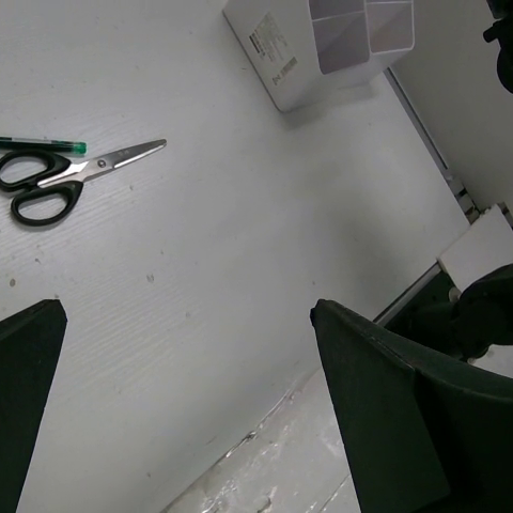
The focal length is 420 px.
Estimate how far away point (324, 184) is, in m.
0.484
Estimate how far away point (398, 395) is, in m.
0.087
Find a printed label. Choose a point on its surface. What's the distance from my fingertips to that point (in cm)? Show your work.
Where the fingertips would meet: pixel (188, 308), depth ≈ 14.9 cm
Printed label: pixel (271, 47), depth ≈ 44.8 cm
Forward = object depth - fingertip depth = 44.8 - 14.9 = 29.9 cm
Right of the fingertips ≈ 7.8 cm
Down from the fingertips ≈ -24.8 cm
Total distance = √(forward² + right² + down²) = √(29.9² + 7.8² + (-24.8)²) = 39.6 cm
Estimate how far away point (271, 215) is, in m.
0.437
